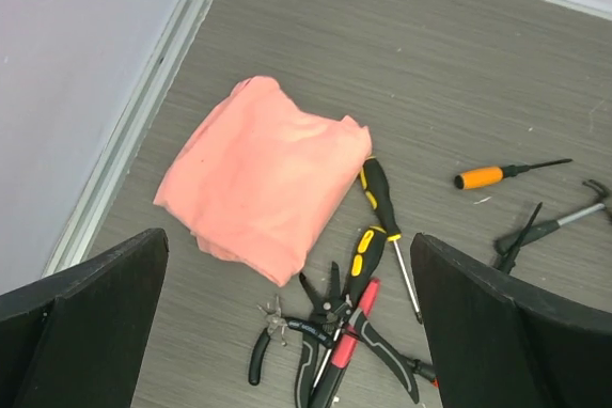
Reading the objects left to right like words in a sentence, does the shaft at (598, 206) come after or before the black carry handle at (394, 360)? -> after
If the photo were flipped upside down, which of the black carry handle or the shaft would end up nearer the bottom edge? -> the shaft
In a left-right mirrored copy of the photo, which side of the shaft is the black carry handle on, left or right? -> right
